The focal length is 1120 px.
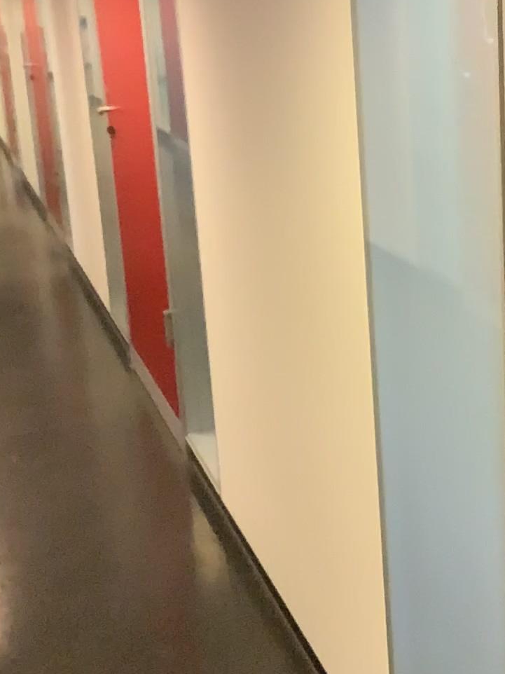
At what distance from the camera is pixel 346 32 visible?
170 cm

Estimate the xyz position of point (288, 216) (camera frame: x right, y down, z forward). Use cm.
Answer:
(7, -23, 219)

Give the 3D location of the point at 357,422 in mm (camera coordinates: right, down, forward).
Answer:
(181, 145, 1960)

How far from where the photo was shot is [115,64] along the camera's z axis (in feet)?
12.8

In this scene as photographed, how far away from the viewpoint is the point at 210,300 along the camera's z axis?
3.04 metres

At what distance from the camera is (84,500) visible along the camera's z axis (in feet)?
11.3

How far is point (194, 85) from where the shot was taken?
2.79m

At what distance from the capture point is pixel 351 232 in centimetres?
182

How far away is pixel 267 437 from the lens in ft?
8.52

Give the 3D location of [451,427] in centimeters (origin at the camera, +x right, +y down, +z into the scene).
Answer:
(28, 12, 157)

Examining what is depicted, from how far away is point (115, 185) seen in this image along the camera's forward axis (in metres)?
4.35

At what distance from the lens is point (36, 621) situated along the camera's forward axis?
2827 mm
